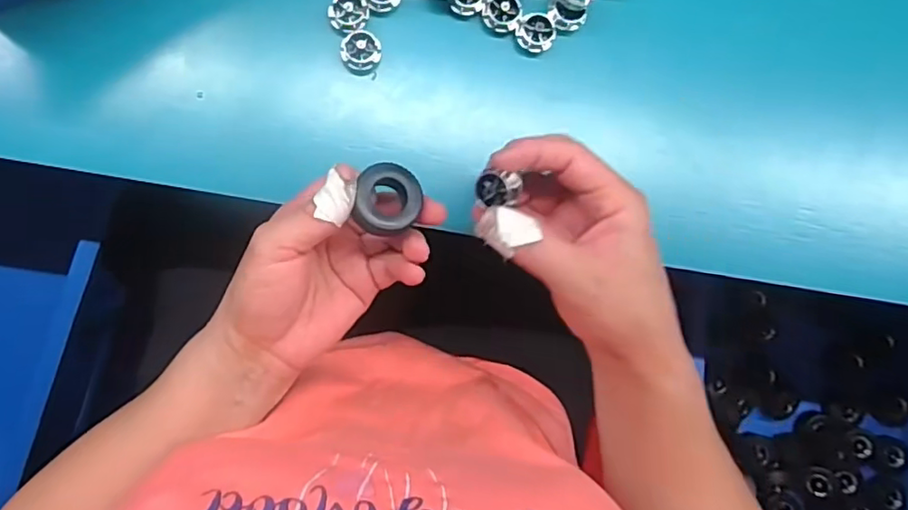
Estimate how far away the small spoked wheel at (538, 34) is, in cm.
38.6
